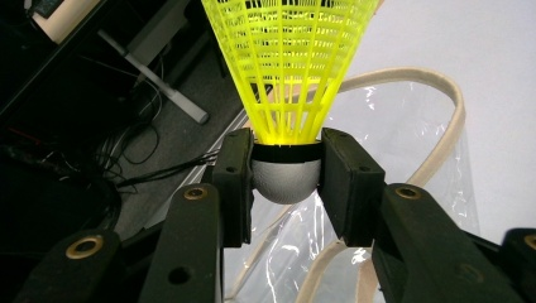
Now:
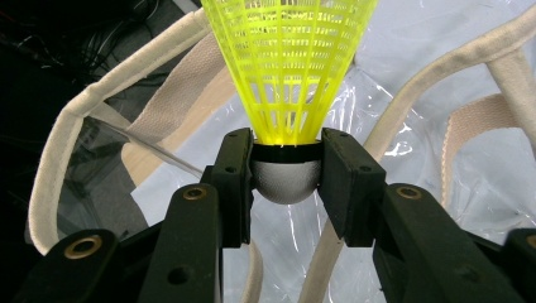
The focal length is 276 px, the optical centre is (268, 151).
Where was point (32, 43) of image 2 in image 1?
[53, 158]
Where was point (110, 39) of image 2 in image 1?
[121, 142]
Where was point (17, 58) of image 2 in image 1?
[40, 177]
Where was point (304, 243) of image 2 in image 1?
out of view
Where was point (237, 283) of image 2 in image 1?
out of view
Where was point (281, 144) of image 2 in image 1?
moved
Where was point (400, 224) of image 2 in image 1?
on the gripper
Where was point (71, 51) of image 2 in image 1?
[87, 157]
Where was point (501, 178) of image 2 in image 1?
hidden
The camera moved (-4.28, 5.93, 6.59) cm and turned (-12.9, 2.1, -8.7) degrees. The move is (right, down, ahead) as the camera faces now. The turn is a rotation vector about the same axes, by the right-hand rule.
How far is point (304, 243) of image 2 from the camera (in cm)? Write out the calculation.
Same point in image 1: out of view, so can't triangulate
Estimated depth ≈ 27.7 cm
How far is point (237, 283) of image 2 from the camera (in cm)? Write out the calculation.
Same point in image 1: out of view, so can't triangulate
Estimated depth ≈ 28.8 cm
